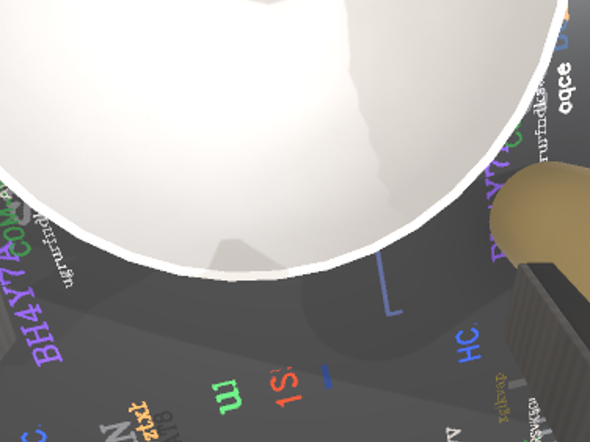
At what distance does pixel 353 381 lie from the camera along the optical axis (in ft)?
0.818

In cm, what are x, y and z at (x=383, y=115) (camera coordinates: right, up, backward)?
(3.3, 3.9, -17.8)

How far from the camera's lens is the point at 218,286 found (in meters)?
0.224

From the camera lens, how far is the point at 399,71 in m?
0.177

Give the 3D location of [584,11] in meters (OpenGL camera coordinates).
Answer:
(0.119, 0.086, -0.194)

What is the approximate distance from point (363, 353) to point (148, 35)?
6.83 inches

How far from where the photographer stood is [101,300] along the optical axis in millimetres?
222

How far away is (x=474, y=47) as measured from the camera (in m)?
0.156

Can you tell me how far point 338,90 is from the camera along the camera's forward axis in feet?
0.618

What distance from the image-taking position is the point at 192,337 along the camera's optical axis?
0.232 meters

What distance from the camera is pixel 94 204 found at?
0.492ft
